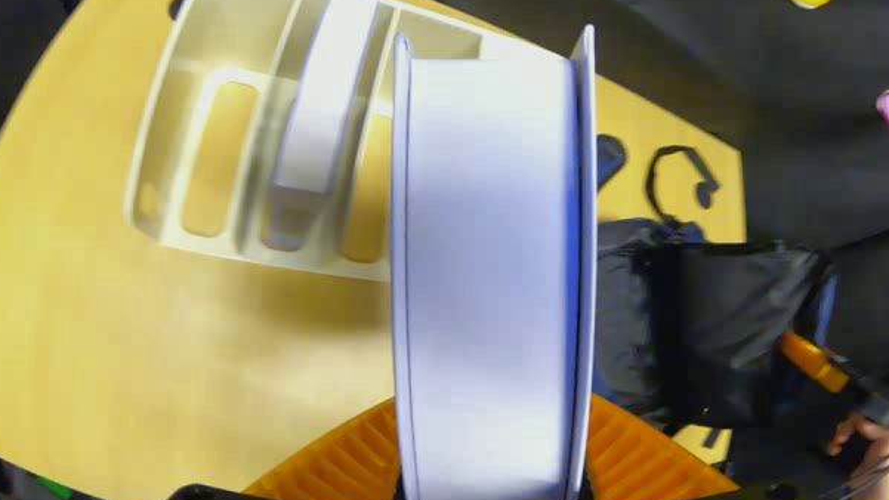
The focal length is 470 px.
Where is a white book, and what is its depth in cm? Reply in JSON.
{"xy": [493, 311], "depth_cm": 9.6}
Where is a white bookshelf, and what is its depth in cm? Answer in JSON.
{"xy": [264, 132], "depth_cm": 41.0}
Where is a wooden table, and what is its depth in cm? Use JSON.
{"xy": [142, 369], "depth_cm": 30.7}
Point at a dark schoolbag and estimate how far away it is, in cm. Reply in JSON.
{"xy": [721, 326], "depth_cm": 48.9}
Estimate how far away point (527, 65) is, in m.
0.102
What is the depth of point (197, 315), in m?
0.350
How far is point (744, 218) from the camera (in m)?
0.832
